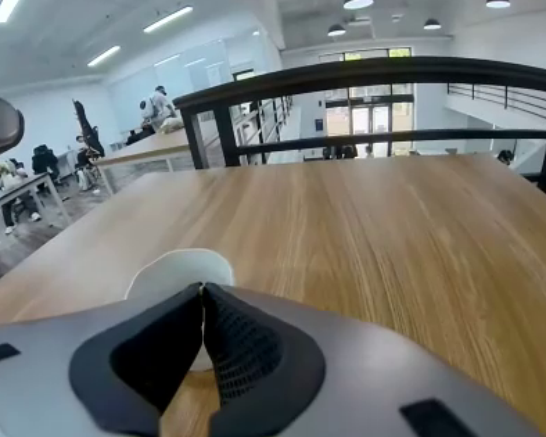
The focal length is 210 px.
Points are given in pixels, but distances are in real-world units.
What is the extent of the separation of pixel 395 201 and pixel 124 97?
21.598 ft

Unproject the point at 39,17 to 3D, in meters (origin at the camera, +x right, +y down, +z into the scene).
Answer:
(-3.979, -3.677, 1.101)

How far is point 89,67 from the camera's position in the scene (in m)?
3.356

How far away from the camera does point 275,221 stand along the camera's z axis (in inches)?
15.30

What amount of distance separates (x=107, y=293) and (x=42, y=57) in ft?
22.068

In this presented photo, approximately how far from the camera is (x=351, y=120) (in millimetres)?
6330

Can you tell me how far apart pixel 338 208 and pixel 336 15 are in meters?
7.002

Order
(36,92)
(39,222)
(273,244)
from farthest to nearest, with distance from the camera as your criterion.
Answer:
(36,92)
(39,222)
(273,244)

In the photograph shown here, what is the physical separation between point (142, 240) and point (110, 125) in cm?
679.8

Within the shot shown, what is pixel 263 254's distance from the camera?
1.056ft

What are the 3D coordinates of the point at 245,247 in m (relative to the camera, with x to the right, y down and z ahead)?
(-0.042, 0.047, 0.336)

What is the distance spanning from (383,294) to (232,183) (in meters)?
0.422

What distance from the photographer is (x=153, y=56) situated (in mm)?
3786

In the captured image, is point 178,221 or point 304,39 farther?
point 304,39

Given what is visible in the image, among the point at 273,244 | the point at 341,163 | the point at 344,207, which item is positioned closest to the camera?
the point at 273,244

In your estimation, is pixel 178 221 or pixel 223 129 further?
pixel 223 129

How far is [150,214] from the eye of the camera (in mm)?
443

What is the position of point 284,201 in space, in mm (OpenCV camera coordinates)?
(25, -34, 442)

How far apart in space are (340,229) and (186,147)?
38.30 inches

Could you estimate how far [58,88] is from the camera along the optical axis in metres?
2.874

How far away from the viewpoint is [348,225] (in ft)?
1.183

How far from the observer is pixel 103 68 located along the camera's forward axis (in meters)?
3.669

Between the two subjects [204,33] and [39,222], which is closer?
[39,222]
